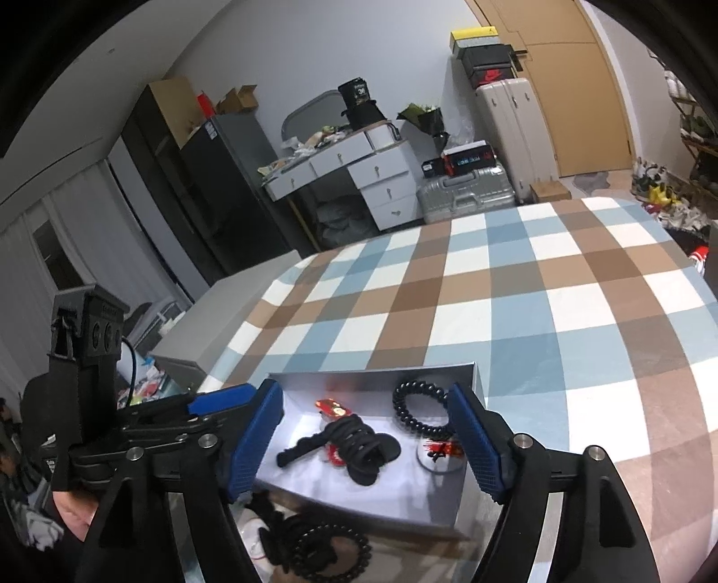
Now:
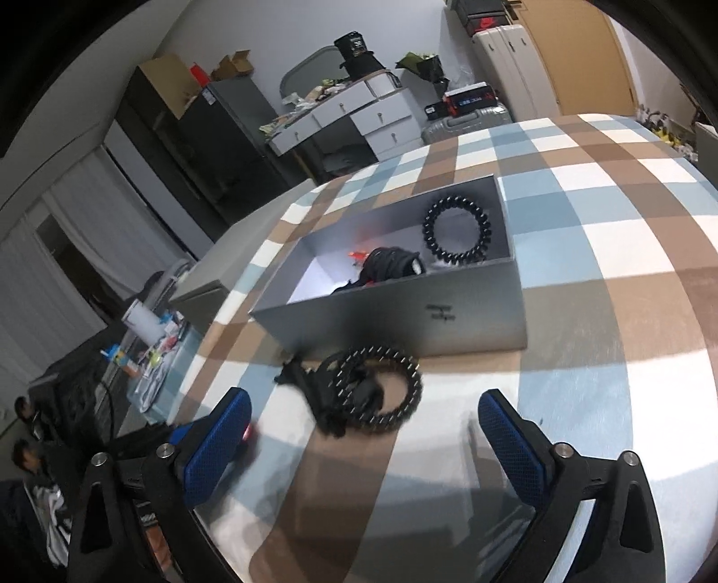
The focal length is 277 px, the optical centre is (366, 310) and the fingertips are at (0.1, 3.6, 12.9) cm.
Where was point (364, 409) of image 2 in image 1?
[317, 573]
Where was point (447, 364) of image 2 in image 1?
[396, 540]
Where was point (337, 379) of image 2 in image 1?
[294, 545]
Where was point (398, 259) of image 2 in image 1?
[358, 446]
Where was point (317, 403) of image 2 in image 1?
[276, 553]
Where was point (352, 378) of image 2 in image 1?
[307, 549]
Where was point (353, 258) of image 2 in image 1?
[320, 409]
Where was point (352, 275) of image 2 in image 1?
[318, 423]
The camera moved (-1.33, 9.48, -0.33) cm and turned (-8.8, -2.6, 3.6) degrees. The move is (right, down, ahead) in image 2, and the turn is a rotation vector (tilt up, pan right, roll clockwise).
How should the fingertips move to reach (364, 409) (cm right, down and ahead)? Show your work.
Same point in image 1: (317, 573)
Lens distortion: too large to triangulate
Depth ≈ 13.9 cm
Right of the camera ≈ -0.1 cm
Down from the camera ≈ 5.2 cm
Offset = (right, down, depth) - fingertips = (-0.1, 5.2, 13.9) - (0.1, 3.6, 12.9) = (-0.2, 1.6, 1.0) cm
Between the fingers? maybe
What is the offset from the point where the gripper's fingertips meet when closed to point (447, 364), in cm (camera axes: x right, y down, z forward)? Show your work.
Same point in image 1: (396, 540)
Lens distortion: too large to triangulate
Depth ≈ 16.0 cm
Right of the camera ≈ 4.9 cm
Down from the camera ≈ 3.3 cm
Offset = (right, down, depth) - fingertips = (4.9, 3.3, 16.0) - (0.1, 3.6, 12.9) = (4.8, -0.3, 3.1) cm
Between the fingers? no
